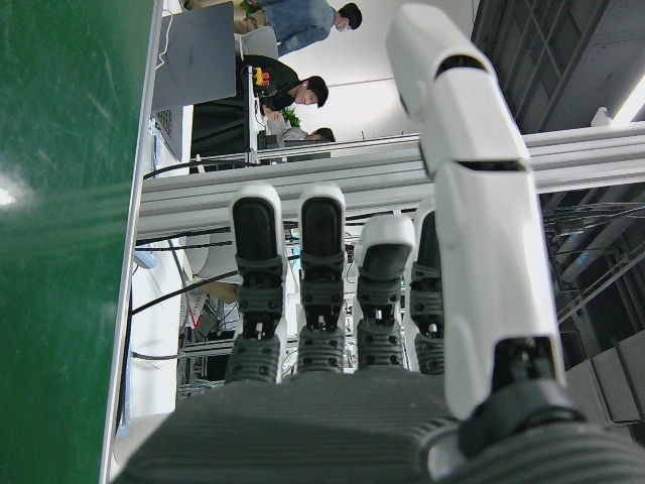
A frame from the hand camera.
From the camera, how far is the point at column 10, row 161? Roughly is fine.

Around 208 mm.

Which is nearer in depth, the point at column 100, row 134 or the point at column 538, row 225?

The point at column 538, row 225.

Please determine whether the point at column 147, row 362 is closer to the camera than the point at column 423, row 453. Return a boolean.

False

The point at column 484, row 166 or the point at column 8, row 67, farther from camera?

The point at column 8, row 67.

